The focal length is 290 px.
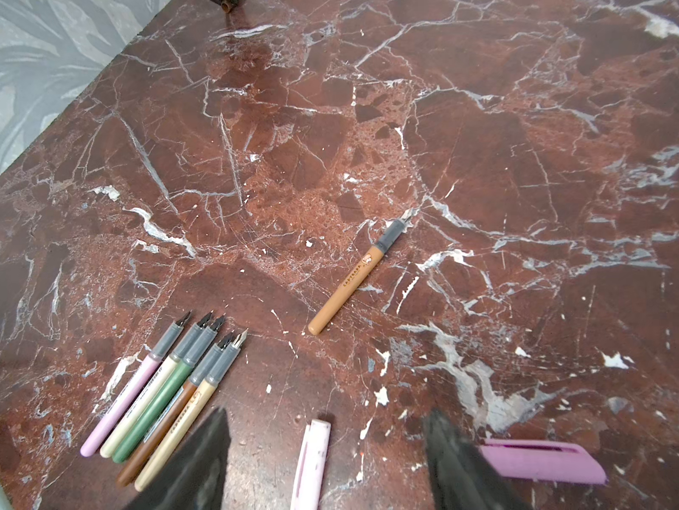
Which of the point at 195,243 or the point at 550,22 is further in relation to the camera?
the point at 550,22

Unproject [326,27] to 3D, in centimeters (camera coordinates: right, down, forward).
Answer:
(-1.8, -27.8, 37.5)

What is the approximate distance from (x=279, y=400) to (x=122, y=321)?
17.2 centimetres

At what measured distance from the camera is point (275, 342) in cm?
22.5

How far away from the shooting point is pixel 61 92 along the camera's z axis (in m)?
0.461

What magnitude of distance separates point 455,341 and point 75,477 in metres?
0.306

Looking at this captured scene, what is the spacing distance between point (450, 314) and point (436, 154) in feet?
0.455

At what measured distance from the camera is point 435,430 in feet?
0.279

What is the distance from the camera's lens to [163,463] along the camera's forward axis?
0.199 metres

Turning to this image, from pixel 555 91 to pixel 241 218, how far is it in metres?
0.309

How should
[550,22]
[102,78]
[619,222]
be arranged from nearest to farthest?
[619,222] → [550,22] → [102,78]

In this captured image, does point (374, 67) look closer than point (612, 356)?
No

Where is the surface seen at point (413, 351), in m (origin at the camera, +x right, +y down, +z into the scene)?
(0.051, 0.064, 0.206)

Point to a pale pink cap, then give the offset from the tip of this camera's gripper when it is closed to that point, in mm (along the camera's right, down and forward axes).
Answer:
(313,459), offset (-10, 70, 87)

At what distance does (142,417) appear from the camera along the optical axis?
210mm

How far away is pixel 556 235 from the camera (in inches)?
8.73

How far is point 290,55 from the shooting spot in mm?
367

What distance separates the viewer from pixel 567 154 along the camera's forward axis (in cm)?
24.5
